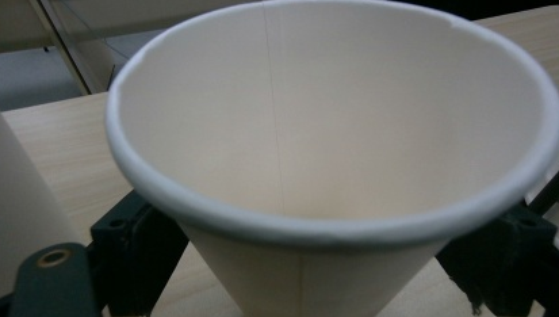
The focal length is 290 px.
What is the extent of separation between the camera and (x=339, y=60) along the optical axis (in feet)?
0.343

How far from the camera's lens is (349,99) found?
0.110 meters

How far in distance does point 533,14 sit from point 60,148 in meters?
0.550

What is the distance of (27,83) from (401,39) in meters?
2.345

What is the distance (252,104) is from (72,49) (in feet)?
5.364

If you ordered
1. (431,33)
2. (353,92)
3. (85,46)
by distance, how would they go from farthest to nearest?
(85,46) > (353,92) > (431,33)

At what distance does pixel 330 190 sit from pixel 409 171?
0.040 m

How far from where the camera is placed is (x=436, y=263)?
0.140 m

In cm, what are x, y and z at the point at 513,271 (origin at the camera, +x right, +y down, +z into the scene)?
(5.1, 2.5, 6.3)

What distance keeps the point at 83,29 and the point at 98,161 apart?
145.5 centimetres

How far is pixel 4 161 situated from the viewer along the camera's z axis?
63 mm

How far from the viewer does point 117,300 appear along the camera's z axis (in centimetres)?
7.0

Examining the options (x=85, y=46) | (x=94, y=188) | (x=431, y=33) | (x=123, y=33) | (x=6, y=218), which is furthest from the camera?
(x=85, y=46)

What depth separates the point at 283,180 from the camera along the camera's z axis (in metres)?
0.125

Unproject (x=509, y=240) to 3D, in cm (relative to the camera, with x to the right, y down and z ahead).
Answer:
(4.9, 1.8, 6.2)

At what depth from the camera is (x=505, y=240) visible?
0.207ft

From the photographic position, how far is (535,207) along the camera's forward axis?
0.129 metres

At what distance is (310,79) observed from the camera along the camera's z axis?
11.0cm

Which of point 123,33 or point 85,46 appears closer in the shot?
point 123,33

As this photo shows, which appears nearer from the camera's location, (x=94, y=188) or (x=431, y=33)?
(x=431, y=33)

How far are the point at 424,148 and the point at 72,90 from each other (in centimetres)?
206.1

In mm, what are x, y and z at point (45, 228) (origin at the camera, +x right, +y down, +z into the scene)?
(-59, 17, 73)

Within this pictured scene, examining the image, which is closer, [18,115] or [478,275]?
[478,275]
